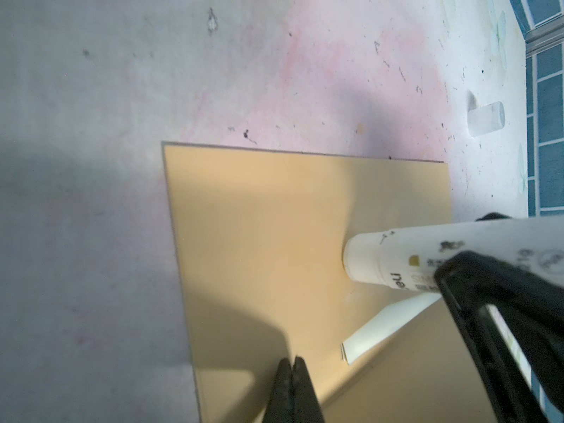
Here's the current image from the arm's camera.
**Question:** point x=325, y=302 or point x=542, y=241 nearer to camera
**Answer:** Point x=542, y=241.

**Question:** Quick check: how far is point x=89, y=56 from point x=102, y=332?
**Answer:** The distance is about 2.7 inches.

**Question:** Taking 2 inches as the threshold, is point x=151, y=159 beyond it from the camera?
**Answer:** Yes

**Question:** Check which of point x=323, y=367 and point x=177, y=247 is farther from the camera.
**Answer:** Point x=323, y=367 is the farther one.

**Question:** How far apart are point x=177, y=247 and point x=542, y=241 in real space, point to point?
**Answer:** ~4.1 inches

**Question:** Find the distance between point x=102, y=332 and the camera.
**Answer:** 2.5 inches or so.

